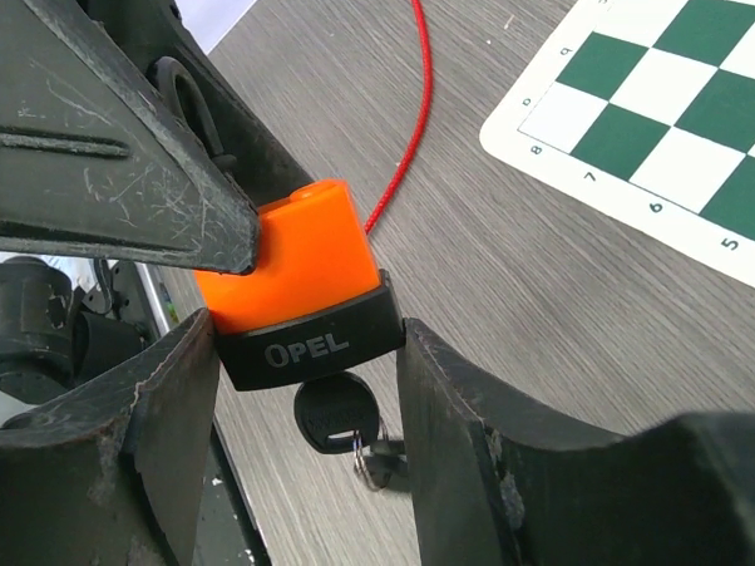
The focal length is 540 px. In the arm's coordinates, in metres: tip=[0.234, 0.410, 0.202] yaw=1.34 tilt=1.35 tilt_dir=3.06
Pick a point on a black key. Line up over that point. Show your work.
Black key: at (337, 409)
Going straight down, the gripper lands at: (309, 327)
Gap right in the picture ≈ 0.009 m
Gap up in the picture ≈ -0.024 m
Picture right, in the arm's axes = (cos(yaw), sin(yaw)) = (cos(1.34), sin(1.34)) = (0.229, 0.973)
Picture up, in the arm's axes = (-sin(yaw), cos(yaw)) = (-0.973, 0.229)
Move = gap right × picture right + gap up × picture up = 0.009 × (0.229, 0.973) + (-0.024) × (-0.973, 0.229) = (0.025, 0.003) m
New position = tip + move = (0.234, 0.410) + (0.025, 0.003) = (0.259, 0.413) m
Length of the move = √(0.025² + 0.003²) = 0.025 m
Lined up to begin with (within 0.02 m)? 0.025 ≥ 0.02, so no
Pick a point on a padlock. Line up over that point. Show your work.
Padlock: at (307, 320)
Going straight down, the gripper lands at: (309, 327)
Gap right in the picture ≈ 0.013 m
Gap up in the picture ≈ -0.006 m
Picture right, in the arm's axes = (cos(yaw), sin(yaw)) = (cos(1.34), sin(1.34)) = (0.229, 0.973)
Picture up, in the arm's axes = (-sin(yaw), cos(yaw)) = (-0.973, 0.229)
Move = gap right × picture right + gap up × picture up = 0.013 × (0.229, 0.973) + (-0.006) × (-0.973, 0.229) = (0.009, 0.011) m
New position = tip + move = (0.234, 0.410) + (0.009, 0.011) = (0.243, 0.421) m
Length of the move = √(0.009² + 0.011²) = 0.014 m
Lined up to begin with (within 0.02 m)? 0.014 < 0.02, so yes
